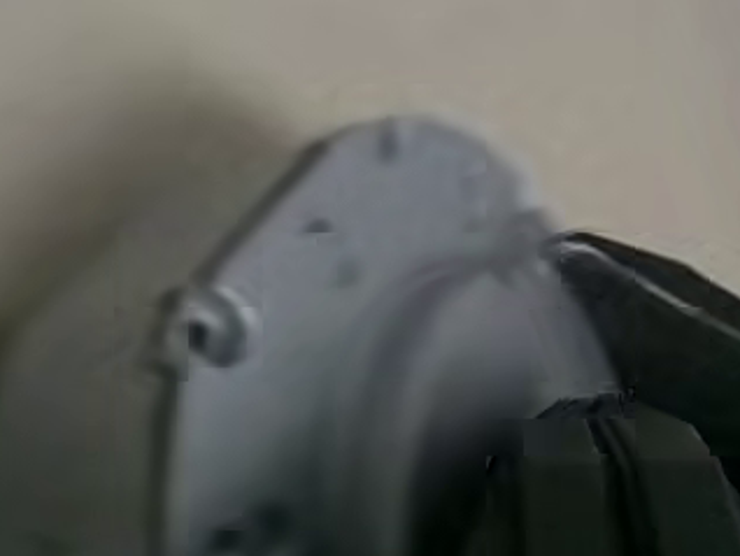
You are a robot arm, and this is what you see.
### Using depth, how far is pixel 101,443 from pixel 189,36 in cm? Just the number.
8

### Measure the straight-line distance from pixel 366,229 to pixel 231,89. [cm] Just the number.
7

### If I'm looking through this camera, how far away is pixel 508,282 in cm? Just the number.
12

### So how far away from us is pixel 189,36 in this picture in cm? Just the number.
15

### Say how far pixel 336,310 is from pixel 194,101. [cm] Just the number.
7

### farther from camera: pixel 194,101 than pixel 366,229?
yes

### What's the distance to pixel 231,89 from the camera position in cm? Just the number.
16

